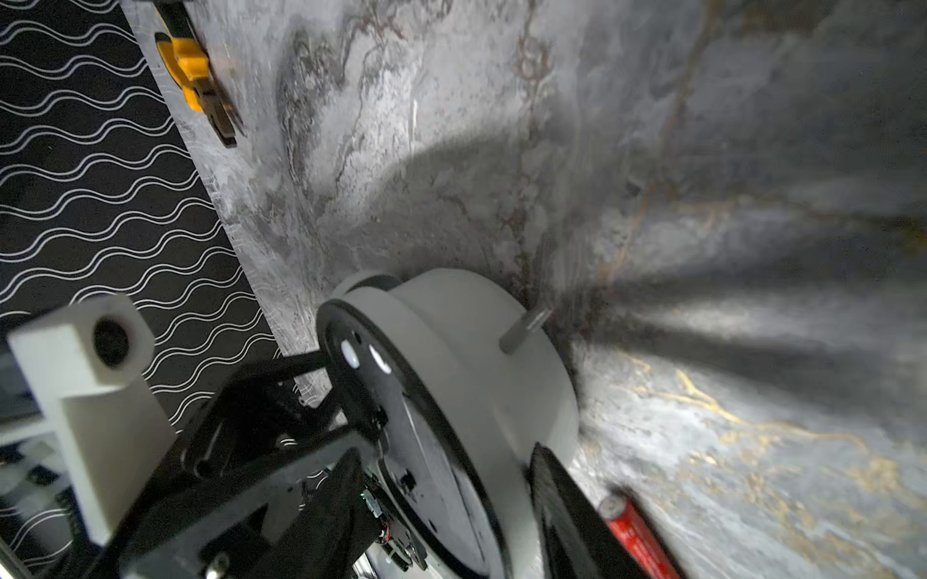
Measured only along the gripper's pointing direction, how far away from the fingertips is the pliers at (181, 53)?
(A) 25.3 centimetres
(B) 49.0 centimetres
A

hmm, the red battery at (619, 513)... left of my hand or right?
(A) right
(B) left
A

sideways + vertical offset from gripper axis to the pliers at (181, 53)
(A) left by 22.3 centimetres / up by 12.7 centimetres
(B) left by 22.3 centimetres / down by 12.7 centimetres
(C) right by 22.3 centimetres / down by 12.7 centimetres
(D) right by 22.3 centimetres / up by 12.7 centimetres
A

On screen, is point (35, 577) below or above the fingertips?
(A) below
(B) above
A

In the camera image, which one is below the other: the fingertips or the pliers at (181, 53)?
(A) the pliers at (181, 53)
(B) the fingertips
B

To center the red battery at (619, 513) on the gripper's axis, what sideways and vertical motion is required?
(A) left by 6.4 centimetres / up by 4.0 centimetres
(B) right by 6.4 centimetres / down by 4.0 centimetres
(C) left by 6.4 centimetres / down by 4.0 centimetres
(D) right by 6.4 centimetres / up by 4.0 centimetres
B

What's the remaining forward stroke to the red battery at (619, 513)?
1.2 centimetres

